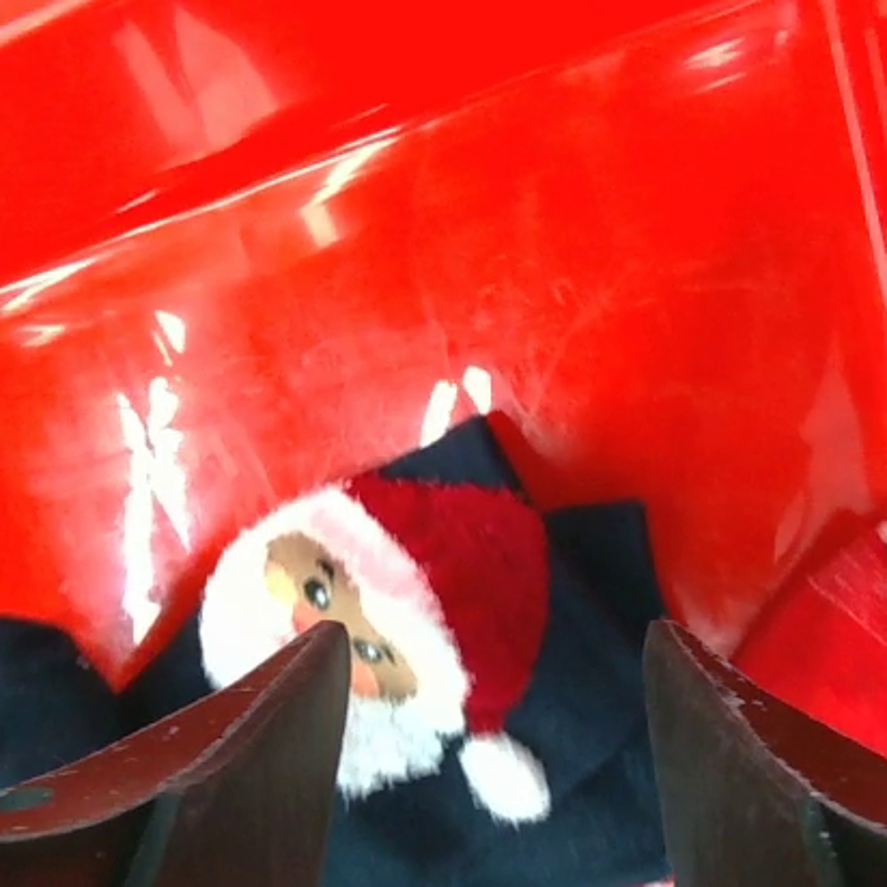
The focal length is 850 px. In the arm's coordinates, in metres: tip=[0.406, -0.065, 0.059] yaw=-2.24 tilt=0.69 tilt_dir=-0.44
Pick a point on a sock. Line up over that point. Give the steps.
Sock: at (476, 754)
Spot straight below the gripper: (509, 615)
Gap right in the picture ≈ -0.005 m
Gap up in the picture ≈ -0.028 m
Picture right, in the arm's axes = (cos(yaw), sin(yaw)) = (cos(-2.24), sin(-2.24)) = (-0.620, -0.784)
Picture up, in the arm's axes = (-sin(yaw), cos(yaw)) = (0.784, -0.620)
Move = gap right * picture right + gap up * picture up = -0.005 * (-0.620, -0.784) + (-0.028) * (0.784, -0.620) = (-0.019, 0.021) m
Goal = tip + move = (0.406, -0.065) + (-0.019, 0.021) = (0.387, -0.044) m
Distance to move = sqrt((-0.019)^2 + 0.021^2) = 0.028 m
Lined up before the move (within 0.02 m)? 0.028 >= 0.02, so no
